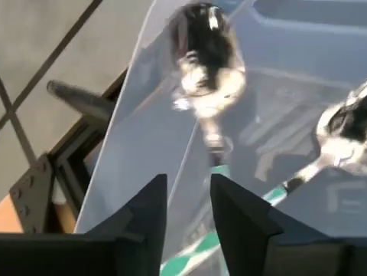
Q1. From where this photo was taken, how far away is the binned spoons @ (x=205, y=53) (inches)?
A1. It's about 5.5 in away.

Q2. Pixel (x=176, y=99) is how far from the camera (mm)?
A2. It's about 161 mm away.

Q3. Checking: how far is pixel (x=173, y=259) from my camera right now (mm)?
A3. Approximately 153 mm.

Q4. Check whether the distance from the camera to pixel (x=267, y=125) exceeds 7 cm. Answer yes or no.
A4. Yes

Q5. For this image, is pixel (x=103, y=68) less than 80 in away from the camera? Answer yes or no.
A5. Yes

